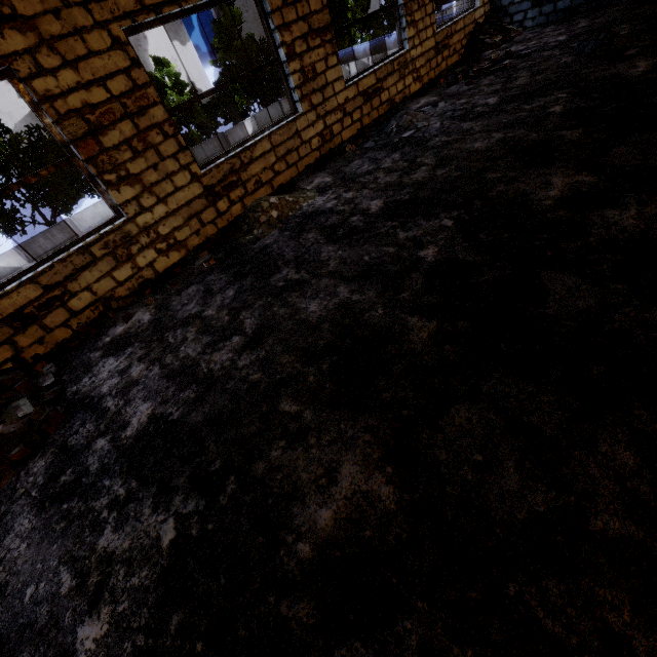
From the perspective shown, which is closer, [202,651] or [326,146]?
[202,651]

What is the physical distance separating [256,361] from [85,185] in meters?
25.2

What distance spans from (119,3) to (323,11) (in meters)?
4.29

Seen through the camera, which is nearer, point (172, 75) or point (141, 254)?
point (141, 254)

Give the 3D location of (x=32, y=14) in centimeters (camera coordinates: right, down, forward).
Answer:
(-378, -401, 420)

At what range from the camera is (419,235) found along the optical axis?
4371mm

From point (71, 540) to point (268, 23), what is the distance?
8655 millimetres

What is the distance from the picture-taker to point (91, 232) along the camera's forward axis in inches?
212

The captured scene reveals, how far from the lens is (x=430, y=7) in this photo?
9.40 m

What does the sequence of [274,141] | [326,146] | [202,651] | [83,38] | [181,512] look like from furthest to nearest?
[326,146] → [274,141] → [83,38] → [181,512] → [202,651]

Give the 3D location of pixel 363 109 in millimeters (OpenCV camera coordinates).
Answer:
(937, -5796, 8688)

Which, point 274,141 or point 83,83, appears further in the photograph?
point 274,141

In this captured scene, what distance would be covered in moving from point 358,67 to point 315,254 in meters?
34.1

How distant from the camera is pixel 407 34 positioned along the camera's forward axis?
9031mm

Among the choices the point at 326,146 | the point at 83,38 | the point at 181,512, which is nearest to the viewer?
the point at 181,512

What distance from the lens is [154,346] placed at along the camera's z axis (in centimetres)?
448

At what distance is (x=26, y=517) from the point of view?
3084mm

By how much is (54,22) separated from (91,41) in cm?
41

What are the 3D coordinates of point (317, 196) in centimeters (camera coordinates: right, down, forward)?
(-21, -259, 644)

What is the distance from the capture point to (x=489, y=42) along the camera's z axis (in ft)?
35.3

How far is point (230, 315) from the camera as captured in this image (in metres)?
4.43

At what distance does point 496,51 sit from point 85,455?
13.8 meters

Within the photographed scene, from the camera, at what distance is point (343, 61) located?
19328mm
